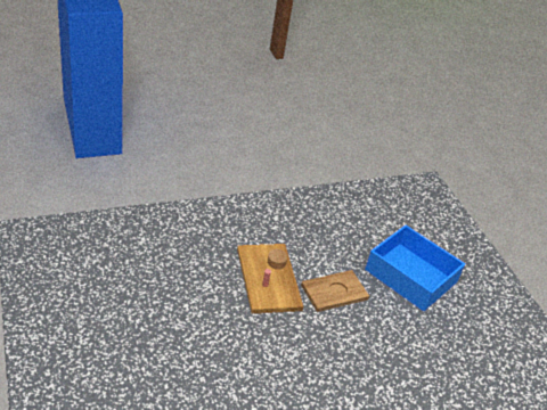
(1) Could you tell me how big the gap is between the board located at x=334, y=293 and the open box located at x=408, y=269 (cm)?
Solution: ~2 cm.
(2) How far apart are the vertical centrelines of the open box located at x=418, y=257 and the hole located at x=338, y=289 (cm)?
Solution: ~11 cm.
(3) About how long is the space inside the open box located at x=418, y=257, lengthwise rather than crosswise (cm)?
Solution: ~9 cm.
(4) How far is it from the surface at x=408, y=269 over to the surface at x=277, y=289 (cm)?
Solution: ~19 cm.
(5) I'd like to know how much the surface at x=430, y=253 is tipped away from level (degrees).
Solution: ~90°.
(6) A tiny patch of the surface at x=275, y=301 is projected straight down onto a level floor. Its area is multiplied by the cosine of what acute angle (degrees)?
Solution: ~0°.
